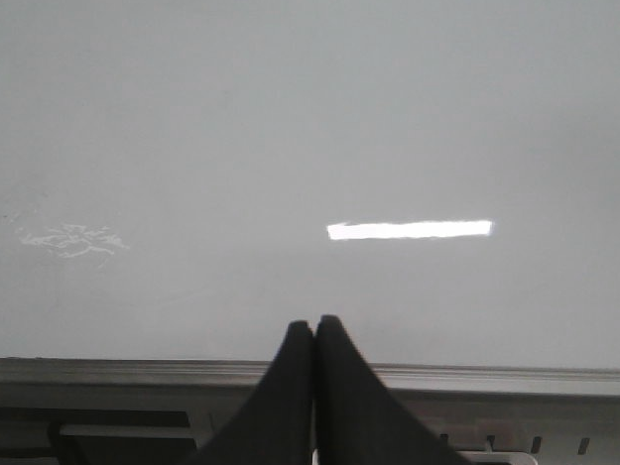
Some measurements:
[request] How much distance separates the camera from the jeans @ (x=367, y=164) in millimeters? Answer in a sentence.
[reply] I can't see the jeans here.
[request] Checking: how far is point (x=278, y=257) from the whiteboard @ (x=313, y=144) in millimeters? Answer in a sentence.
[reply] A straight line from point (x=278, y=257) to the whiteboard @ (x=313, y=144) would be 88 mm long.
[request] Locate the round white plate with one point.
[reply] I don't see any round white plate in this image.
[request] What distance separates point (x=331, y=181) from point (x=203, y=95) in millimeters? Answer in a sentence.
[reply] Measured point to point, point (x=331, y=181) and point (x=203, y=95) are 118 mm apart.
